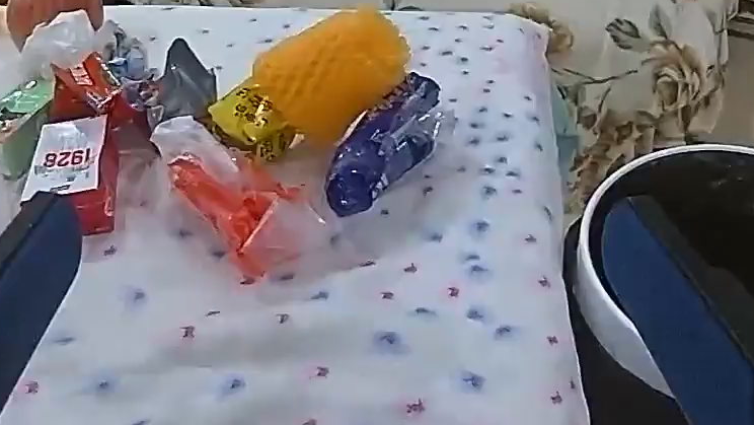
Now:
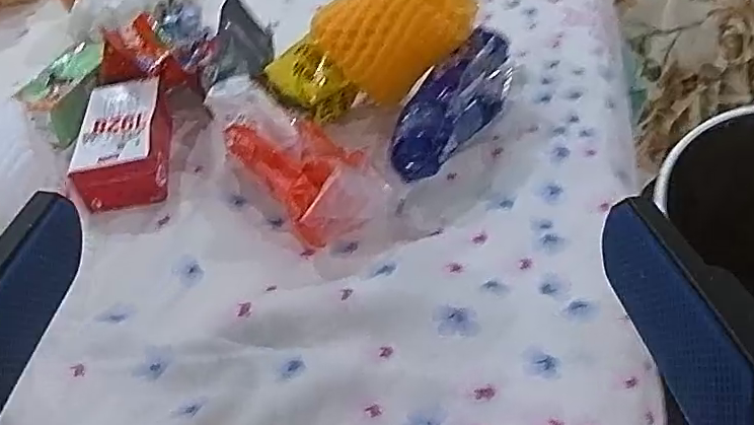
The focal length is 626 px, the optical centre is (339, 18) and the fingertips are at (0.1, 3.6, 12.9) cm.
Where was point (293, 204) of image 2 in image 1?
[234, 235]
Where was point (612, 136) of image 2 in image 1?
[538, 176]
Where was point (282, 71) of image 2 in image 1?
[224, 112]
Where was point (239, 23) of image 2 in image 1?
[184, 66]
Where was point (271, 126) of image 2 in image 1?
[213, 162]
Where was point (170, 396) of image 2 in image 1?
[119, 411]
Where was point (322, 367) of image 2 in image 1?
[262, 385]
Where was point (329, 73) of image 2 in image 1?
[269, 115]
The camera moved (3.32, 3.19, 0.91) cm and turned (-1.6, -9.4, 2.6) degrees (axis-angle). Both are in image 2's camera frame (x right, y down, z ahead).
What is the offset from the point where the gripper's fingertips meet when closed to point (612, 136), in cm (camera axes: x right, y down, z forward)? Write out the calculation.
Match in image 1: (538, 176)
Lens distortion: too large to triangulate
Estimated depth ≈ 32.0 cm
Right of the camera ≈ 15.2 cm
Down from the camera ≈ 6.6 cm
From the fingertips = (right, down, depth) - fingertips = (15.2, 6.6, 32.0) - (0.1, 3.6, 12.9) = (15.1, 3.0, 19.1) cm
Would the fingertips close on that exact spot? no
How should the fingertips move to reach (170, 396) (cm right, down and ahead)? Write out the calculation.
Match in image 1: (119, 411)
Lens distortion: too large to triangulate
Estimated depth ≈ 20.7 cm
Right of the camera ≈ -6.6 cm
Down from the camera ≈ 14.9 cm
From the fingertips = (right, down, depth) - fingertips = (-6.6, 14.9, 20.7) - (0.1, 3.6, 12.9) = (-6.7, 11.3, 7.8) cm
Would the fingertips close on that exact spot? no
